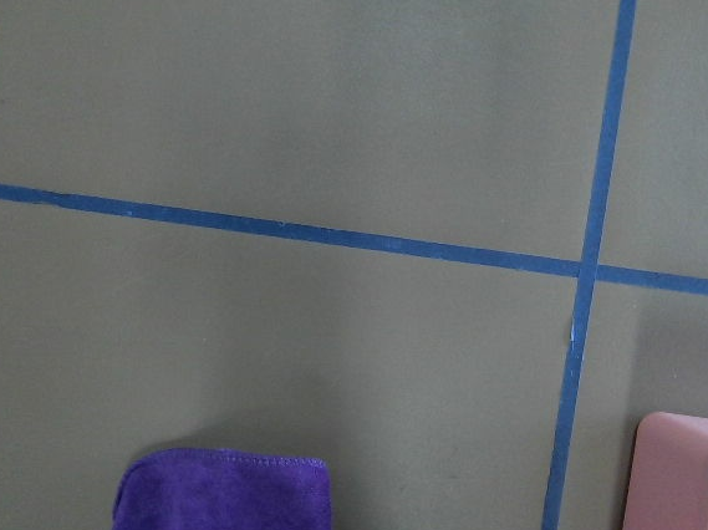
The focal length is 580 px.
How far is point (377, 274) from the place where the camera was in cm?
35.9

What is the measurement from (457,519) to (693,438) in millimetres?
147

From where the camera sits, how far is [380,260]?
14.13 inches

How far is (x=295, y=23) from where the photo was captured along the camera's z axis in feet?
1.180

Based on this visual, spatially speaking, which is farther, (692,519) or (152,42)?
(152,42)

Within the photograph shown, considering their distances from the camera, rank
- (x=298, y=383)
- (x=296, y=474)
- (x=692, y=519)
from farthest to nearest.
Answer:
(x=298, y=383) → (x=296, y=474) → (x=692, y=519)

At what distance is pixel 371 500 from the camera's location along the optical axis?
36.3 centimetres

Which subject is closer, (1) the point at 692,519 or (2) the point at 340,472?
(1) the point at 692,519

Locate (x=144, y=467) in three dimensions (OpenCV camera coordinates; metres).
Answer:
(-0.131, 0.127, 0.361)

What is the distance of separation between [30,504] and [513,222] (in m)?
0.357

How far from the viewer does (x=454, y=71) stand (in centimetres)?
35.5

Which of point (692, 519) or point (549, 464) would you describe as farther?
point (549, 464)

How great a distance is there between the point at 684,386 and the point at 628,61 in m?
0.203

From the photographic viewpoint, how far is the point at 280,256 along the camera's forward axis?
0.362m

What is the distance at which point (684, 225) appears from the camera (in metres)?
0.350

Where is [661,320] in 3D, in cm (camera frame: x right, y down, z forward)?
(18.9, 3.4, 35.1)

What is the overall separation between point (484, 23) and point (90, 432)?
358mm

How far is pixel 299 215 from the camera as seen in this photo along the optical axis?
1.185 feet

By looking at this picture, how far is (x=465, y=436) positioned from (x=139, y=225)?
0.244m

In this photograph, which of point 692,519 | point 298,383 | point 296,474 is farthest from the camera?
point 298,383

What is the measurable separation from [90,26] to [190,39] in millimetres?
65

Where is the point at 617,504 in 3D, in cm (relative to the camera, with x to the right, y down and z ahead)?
(16.4, 14.9, 35.3)

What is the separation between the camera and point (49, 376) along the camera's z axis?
0.370 m
